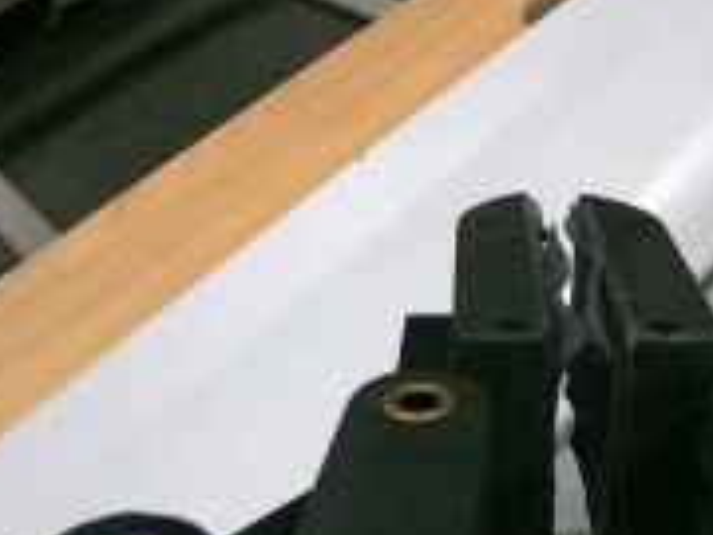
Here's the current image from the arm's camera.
| range delta pixel 322,215 minus pixel 334,346 | 0.05 meters |
| pixel 255,33 camera distance | 1.84 meters |
| pixel 188,513 depth (from camera) | 0.26 meters |
| viewer distance to pixel 196,73 | 1.79 meters |
| 3D dist pixel 334,346 to pixel 231,93 | 1.48 meters |
| Distance (pixel 196,73, pixel 188,513) | 1.62 meters |
| nearest pick (pixel 231,93, pixel 528,370) | pixel 528,370 |
